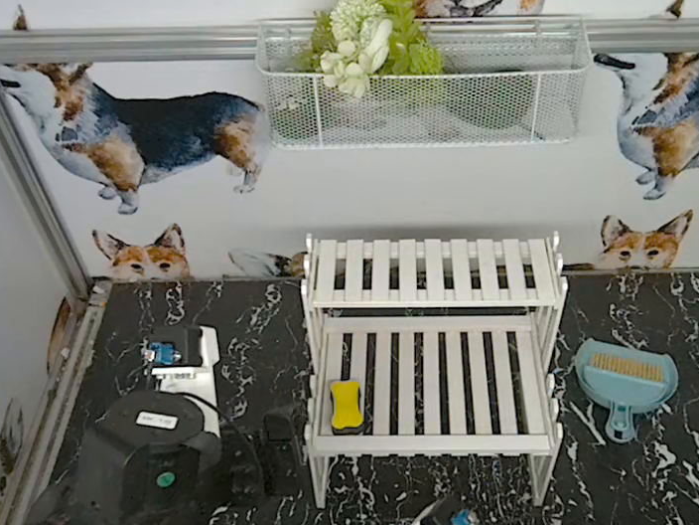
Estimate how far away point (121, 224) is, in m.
1.180
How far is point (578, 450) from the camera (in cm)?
102.9
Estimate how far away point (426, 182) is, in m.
1.134
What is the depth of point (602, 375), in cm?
109.3
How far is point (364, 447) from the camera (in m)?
0.882
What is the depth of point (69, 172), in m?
1.110
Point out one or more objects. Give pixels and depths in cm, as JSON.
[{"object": "white wooden slatted shelf", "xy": [420, 347], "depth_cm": 98.2}]
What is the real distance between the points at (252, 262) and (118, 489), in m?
0.871
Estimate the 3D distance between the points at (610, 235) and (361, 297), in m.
0.570
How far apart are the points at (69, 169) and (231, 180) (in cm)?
23.8
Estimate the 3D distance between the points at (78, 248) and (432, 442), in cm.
72.5
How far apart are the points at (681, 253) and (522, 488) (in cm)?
54.0
